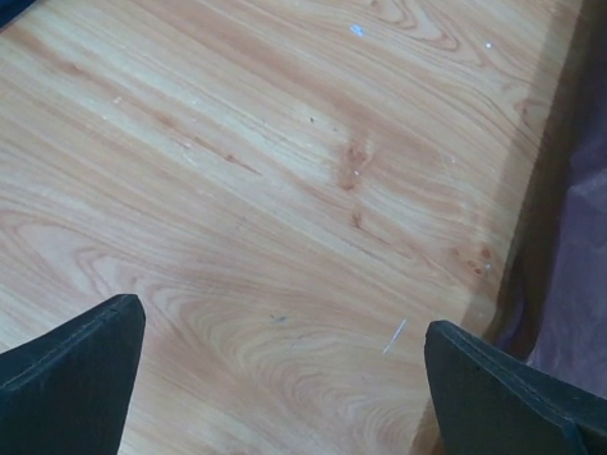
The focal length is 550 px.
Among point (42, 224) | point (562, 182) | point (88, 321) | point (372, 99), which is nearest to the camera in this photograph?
point (88, 321)

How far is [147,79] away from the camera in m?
0.290

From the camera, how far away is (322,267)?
29.3 cm

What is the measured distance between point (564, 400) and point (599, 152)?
0.773 ft

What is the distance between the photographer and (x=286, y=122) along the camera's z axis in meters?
0.303

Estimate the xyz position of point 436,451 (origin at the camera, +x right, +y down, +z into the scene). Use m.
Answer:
(0.070, 0.119, 0.289)

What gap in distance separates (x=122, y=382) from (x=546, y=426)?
10.0cm

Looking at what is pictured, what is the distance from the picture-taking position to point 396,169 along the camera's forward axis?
31.3 cm

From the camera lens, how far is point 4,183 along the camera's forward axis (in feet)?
0.867

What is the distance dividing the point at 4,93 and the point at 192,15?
0.106 meters

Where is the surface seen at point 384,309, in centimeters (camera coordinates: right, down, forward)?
(4.3, 4.4, 29.6)

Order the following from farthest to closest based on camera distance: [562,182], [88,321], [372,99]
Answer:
[372,99], [562,182], [88,321]

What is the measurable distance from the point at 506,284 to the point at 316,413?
0.426ft

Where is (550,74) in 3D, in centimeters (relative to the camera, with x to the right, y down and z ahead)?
(14.9, -9.2, 34.7)

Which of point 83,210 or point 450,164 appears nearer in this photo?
point 83,210

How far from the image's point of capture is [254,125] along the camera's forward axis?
299 mm

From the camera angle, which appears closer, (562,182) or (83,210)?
(83,210)

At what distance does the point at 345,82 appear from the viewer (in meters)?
0.315

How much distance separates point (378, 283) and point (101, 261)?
0.473 ft

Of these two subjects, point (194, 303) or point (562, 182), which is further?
point (562, 182)

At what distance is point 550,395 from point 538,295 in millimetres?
204

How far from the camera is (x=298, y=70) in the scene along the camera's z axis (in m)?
0.310

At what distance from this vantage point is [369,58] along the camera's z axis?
32.1cm
